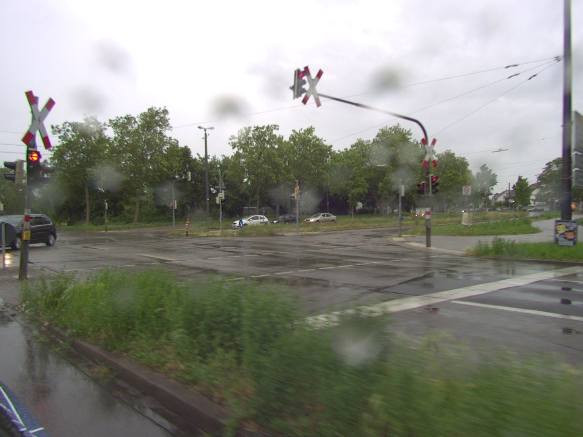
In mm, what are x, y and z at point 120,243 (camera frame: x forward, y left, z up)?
(19755, 9252, -1337)

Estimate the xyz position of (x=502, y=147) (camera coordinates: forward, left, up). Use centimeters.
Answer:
(4221, -2470, 806)

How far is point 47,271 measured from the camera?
1014 cm

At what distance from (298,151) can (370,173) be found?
16240 millimetres

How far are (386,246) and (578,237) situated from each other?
680cm

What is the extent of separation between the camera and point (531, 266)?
12074 millimetres

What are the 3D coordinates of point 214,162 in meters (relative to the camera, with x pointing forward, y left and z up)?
(55.75, 11.77, 8.25)

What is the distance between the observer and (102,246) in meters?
18.2

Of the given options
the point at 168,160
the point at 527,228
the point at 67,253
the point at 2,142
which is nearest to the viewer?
the point at 2,142

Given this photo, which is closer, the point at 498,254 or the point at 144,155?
the point at 498,254

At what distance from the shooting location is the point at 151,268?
1046cm

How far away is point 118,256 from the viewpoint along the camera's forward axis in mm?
13281

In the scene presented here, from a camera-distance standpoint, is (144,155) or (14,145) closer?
(14,145)

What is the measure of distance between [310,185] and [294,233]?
32884 millimetres

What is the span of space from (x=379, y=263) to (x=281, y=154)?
3948cm

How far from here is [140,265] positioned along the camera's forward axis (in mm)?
11125

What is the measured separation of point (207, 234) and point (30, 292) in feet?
61.5

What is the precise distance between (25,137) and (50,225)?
522 inches

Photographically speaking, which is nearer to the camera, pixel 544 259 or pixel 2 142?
pixel 2 142

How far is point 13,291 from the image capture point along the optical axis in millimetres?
7552

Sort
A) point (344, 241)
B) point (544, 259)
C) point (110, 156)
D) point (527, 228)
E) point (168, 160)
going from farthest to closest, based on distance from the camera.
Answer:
point (168, 160) → point (110, 156) → point (527, 228) → point (344, 241) → point (544, 259)

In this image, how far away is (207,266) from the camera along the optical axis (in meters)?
10.7

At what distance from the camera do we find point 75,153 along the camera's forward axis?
4576cm
